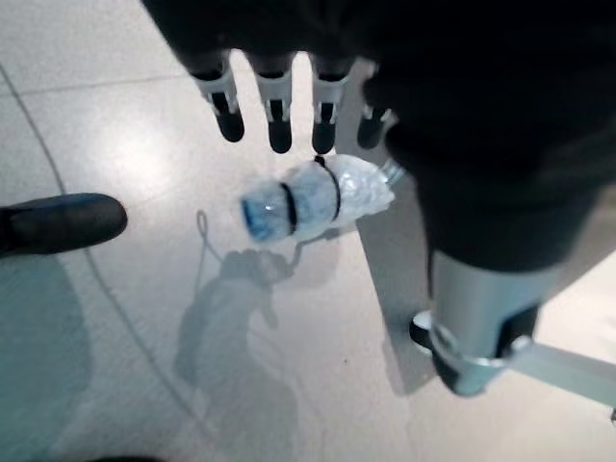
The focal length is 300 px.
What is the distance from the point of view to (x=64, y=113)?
1.294ft

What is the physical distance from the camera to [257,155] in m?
0.486

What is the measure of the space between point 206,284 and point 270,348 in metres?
0.147

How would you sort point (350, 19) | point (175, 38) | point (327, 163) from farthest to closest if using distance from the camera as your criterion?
point (327, 163), point (175, 38), point (350, 19)

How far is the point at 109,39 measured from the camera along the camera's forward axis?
0.417m

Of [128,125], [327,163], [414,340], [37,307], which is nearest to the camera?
[327,163]

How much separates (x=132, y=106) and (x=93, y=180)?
0.118 meters

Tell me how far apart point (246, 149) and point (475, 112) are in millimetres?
461

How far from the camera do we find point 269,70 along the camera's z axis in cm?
12.4

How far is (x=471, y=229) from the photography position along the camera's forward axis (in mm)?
83

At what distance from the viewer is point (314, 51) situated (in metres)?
0.095

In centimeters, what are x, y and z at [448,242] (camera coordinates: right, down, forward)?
(4.1, -0.2, 9.2)

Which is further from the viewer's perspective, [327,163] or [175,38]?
[327,163]

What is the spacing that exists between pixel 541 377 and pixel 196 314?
508 millimetres

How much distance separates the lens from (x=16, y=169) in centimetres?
37.3

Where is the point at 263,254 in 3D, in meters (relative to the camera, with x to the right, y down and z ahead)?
(-0.083, 0.009, 0.484)

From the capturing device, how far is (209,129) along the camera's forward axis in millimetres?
461

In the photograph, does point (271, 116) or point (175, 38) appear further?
point (271, 116)

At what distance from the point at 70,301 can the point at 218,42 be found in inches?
16.94

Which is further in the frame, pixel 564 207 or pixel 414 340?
pixel 414 340

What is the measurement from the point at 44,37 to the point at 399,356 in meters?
0.744

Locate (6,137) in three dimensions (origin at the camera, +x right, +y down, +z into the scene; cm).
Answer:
(-38.4, -14.0, 37.0)

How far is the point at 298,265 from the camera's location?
509mm
